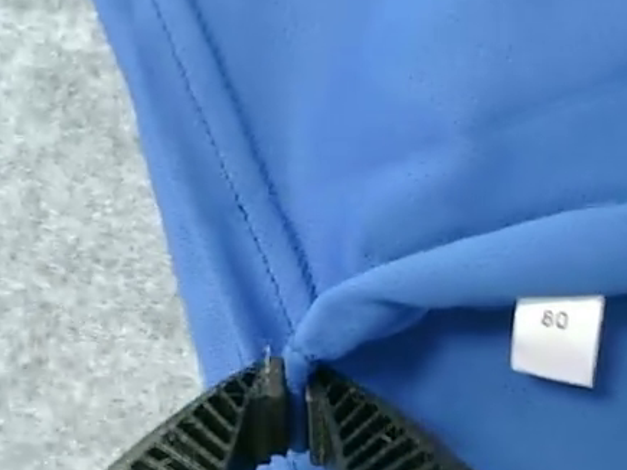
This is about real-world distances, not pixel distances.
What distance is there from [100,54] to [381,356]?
0.319ft

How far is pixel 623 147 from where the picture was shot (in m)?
0.114

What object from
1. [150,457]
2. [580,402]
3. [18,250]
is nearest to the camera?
[150,457]

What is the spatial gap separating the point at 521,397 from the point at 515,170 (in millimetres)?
42

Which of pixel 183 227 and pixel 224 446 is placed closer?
pixel 224 446

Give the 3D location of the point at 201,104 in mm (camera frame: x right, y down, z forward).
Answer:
(-24, -27, 141)

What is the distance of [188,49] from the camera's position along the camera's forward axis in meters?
0.141

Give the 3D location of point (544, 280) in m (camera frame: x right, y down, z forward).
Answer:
(0.040, 0.008, 0.114)

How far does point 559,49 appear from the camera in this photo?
0.117 meters

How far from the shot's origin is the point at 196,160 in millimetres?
141

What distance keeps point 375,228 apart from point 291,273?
0.070 feet

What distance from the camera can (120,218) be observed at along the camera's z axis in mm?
157

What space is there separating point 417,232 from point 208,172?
47 millimetres

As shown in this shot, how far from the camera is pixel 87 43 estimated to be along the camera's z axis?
161mm

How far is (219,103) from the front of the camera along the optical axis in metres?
0.141

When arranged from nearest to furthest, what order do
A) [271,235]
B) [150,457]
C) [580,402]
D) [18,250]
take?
1. [150,457]
2. [580,402]
3. [271,235]
4. [18,250]

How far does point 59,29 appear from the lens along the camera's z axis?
16.3cm

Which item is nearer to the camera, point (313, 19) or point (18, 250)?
point (313, 19)

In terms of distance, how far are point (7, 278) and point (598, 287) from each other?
13.7 cm

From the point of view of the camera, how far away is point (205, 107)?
14.1 cm

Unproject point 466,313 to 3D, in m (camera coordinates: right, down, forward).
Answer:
(0.029, 0.015, 0.125)

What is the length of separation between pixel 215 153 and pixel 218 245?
0.020 meters

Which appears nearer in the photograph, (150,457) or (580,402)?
(150,457)
